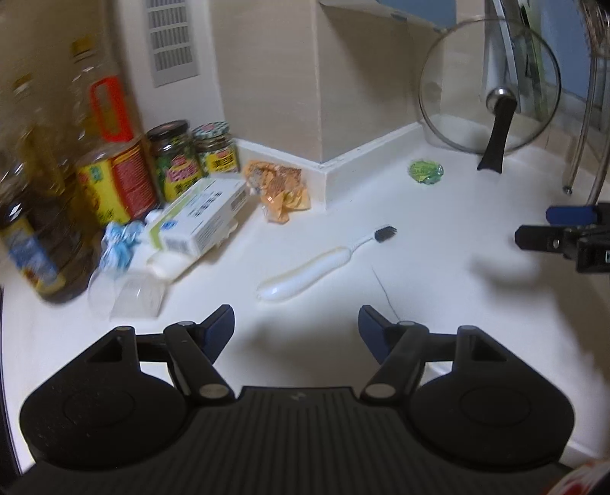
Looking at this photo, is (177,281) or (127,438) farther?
(177,281)

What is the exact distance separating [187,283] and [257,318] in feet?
0.302

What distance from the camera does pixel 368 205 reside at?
1.227 feet

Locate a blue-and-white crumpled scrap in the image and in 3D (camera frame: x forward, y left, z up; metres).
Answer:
(120, 246), at (0.305, 0.220, -0.007)

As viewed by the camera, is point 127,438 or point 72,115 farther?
point 72,115

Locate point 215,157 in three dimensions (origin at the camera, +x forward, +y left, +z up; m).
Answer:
(0.401, 0.122, 0.125)

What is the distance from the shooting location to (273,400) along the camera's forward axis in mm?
58

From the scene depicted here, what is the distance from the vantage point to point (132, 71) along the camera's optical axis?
307mm

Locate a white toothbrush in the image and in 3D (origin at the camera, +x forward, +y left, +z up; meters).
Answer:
[324, 263], at (0.288, -0.027, -0.023)

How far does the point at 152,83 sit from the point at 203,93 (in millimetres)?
93

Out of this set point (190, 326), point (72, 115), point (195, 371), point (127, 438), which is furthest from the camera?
point (72, 115)

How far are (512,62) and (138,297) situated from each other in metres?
0.811

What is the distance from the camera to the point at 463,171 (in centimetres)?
45.4

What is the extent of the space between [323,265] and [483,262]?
186mm

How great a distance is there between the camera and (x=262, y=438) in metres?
0.046

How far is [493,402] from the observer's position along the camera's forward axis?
47mm

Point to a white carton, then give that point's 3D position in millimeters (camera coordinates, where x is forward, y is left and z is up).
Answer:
(202, 217), at (278, 97, 24)

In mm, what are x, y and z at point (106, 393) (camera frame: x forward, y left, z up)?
(51, 47, -38)

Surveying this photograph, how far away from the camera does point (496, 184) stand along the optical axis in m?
0.417

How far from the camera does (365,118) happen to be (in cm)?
37.6

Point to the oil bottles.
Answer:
(50, 213)
